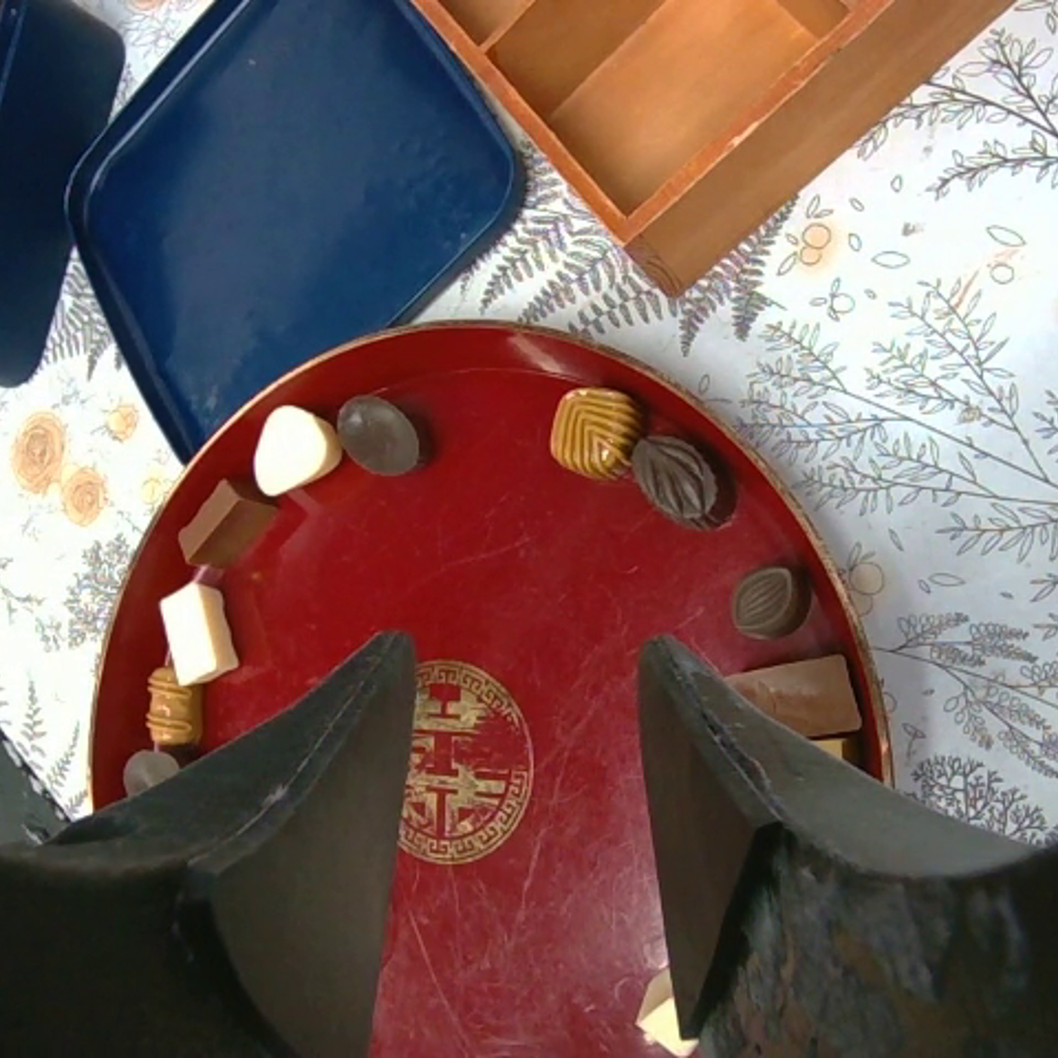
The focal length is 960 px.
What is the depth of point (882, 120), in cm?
29.4
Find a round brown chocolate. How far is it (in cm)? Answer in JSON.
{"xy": [673, 472], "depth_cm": 29.3}
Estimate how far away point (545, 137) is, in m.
0.29
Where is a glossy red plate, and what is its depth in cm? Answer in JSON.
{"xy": [516, 560], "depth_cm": 33.0}
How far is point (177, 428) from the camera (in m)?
0.41
